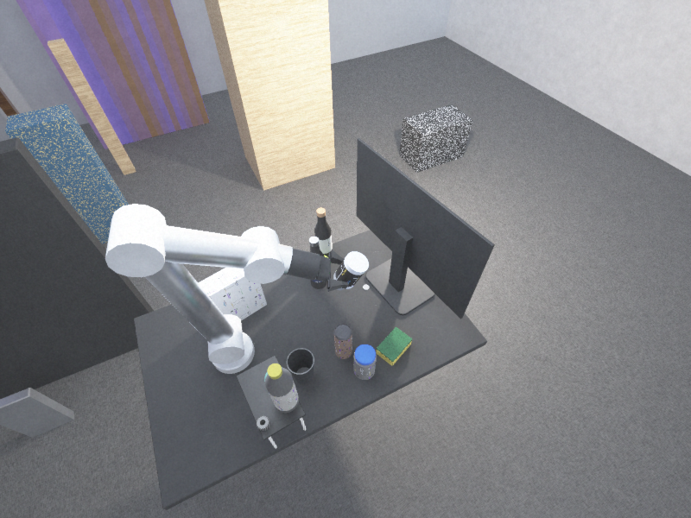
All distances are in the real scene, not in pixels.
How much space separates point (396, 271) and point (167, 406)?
0.81 m

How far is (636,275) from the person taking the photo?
2163 millimetres

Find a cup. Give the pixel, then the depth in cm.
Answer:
(301, 364), 114.8 cm

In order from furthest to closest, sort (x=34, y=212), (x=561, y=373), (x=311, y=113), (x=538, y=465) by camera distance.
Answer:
(x=311, y=113), (x=561, y=373), (x=538, y=465), (x=34, y=212)

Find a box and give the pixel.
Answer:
(234, 293)

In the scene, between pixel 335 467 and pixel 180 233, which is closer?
pixel 180 233

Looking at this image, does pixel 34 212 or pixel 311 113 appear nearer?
pixel 34 212

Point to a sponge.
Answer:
(394,346)

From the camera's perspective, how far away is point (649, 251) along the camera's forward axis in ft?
7.46

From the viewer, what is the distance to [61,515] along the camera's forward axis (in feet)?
4.84

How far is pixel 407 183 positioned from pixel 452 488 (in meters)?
1.26

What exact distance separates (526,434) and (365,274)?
40.84 inches

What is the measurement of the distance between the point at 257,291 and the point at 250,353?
0.20m

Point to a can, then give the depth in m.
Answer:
(343, 341), 1.083 m

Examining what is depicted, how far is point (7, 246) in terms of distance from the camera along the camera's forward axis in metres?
1.26

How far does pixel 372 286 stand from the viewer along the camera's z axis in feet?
4.44

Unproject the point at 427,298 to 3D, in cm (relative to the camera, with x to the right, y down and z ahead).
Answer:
(28.4, 13.7, 130.7)

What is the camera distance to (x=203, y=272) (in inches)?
87.73

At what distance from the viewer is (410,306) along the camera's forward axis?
1286 mm

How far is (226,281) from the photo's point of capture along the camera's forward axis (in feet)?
3.71

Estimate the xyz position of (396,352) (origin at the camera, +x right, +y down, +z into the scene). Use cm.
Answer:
(15.8, 28.8, 115.4)
